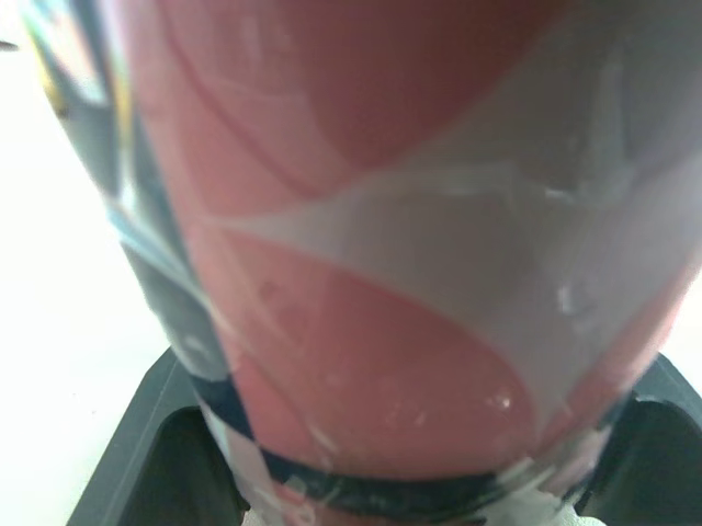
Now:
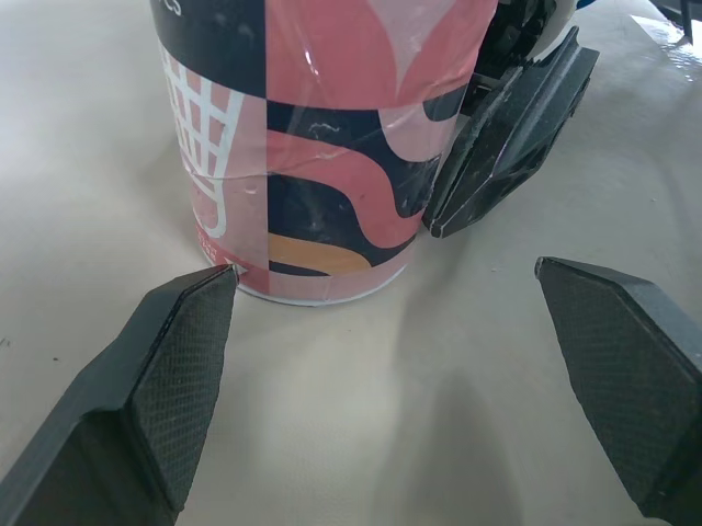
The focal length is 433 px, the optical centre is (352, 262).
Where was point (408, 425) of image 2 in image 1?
out of view
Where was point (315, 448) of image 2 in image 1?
out of view
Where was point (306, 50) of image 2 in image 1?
moved
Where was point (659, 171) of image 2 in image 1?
out of view
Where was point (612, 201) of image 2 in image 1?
out of view
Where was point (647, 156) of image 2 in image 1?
out of view
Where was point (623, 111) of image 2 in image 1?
out of view
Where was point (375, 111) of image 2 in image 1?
moved
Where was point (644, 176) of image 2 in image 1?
out of view
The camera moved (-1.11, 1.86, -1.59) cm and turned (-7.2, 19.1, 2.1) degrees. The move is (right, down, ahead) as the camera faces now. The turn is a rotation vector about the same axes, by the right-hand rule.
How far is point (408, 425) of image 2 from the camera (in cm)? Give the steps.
Match in image 1: out of view, so can't triangulate
Estimated depth: about 10.0 cm
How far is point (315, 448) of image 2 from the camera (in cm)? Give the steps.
Match in image 1: out of view, so can't triangulate
Estimated depth: about 9.3 cm
